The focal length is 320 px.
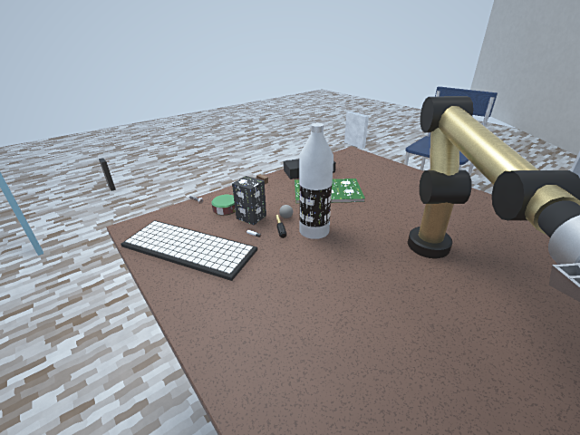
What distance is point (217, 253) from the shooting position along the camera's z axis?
828 mm

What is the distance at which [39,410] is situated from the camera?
1.282 meters

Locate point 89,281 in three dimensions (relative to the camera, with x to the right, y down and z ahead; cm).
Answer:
(-120.6, 38.4, 191.4)

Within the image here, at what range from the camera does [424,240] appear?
0.828m

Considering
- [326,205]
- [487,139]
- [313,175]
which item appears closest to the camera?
[487,139]

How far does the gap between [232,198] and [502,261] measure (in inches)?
30.93

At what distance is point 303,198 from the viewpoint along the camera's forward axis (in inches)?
33.63

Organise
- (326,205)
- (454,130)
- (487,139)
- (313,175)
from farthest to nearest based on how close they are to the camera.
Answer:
(326,205) → (313,175) → (454,130) → (487,139)

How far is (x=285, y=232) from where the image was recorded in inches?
35.59

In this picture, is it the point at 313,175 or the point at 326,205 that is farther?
the point at 326,205

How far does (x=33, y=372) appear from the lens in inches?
56.00

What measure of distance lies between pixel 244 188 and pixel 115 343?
1.173 meters

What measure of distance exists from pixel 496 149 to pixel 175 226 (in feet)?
2.685

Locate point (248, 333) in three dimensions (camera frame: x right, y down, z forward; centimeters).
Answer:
(-8.2, 23.2, 63.5)

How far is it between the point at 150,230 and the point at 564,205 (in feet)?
3.018

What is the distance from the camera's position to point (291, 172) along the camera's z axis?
122.5cm

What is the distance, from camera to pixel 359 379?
552 millimetres

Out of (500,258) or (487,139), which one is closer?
(487,139)

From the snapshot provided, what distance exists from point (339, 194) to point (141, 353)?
1190mm

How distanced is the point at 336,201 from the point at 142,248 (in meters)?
0.612

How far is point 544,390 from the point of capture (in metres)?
0.530

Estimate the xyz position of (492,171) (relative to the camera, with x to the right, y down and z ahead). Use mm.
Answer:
(361, -82, 568)
